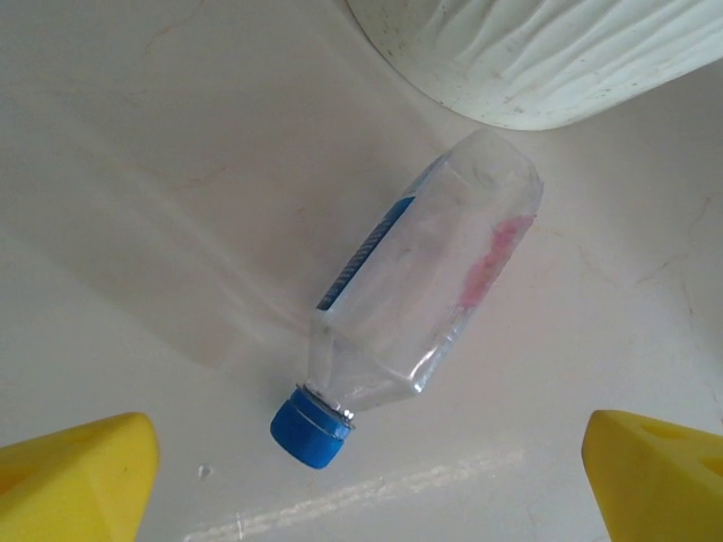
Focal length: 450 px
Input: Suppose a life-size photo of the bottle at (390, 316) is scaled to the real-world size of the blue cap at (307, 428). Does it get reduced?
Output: Yes
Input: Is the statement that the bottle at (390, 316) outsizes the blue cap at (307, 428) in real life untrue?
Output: No
